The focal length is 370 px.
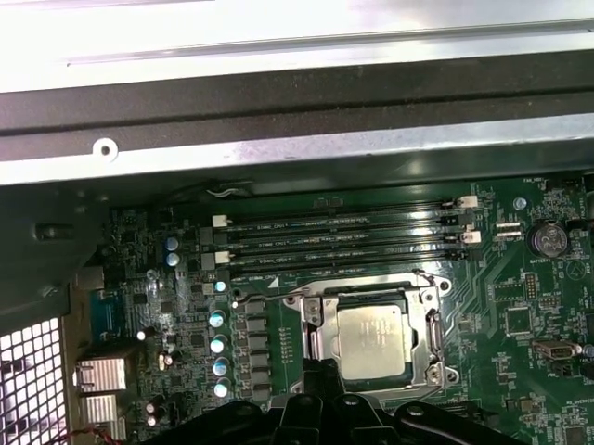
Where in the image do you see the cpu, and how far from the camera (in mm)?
[371, 342], 214 mm

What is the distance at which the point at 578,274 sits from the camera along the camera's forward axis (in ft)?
0.742

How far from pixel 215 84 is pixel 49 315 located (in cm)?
16.3

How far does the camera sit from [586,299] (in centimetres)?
22.6

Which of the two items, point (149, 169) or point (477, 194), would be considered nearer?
point (149, 169)

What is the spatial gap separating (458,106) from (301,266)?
0.517 feet

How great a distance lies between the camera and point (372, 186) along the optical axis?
0.215 metres

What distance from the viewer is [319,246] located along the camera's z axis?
0.728 feet

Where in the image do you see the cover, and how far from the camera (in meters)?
(435, 336), 0.217 meters

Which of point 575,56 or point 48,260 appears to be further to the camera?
point 48,260

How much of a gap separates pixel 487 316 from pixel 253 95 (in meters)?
0.213

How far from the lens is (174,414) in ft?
0.702

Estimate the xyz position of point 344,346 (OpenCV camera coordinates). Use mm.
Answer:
(28, 70, 214)

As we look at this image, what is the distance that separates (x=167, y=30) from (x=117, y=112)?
20.5 centimetres

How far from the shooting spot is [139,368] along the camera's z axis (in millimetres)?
211

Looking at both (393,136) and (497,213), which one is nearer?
(393,136)

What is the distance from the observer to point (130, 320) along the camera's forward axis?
0.221 m

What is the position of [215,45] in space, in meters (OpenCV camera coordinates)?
(-0.054, -0.120, 0.241)

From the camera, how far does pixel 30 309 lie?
0.164 meters
